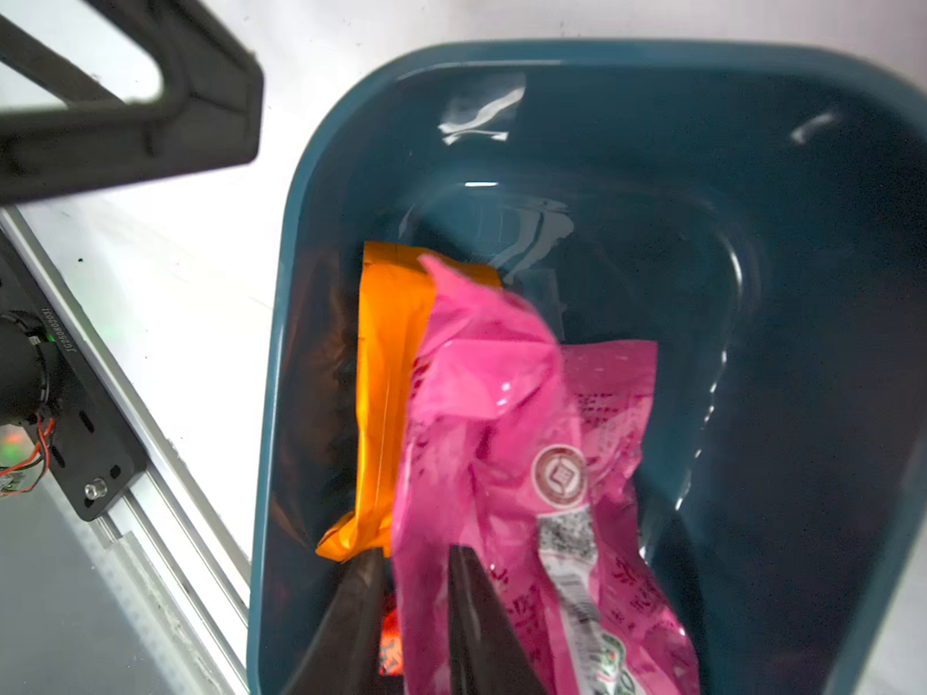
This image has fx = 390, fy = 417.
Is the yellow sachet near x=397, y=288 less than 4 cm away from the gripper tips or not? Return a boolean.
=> False
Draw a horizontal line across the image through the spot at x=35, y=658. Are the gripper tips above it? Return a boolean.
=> True
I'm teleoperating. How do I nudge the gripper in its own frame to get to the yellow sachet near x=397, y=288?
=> Left 0.9 cm; up 4.3 cm; forward 7.1 cm
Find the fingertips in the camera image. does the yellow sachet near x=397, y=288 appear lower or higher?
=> Higher
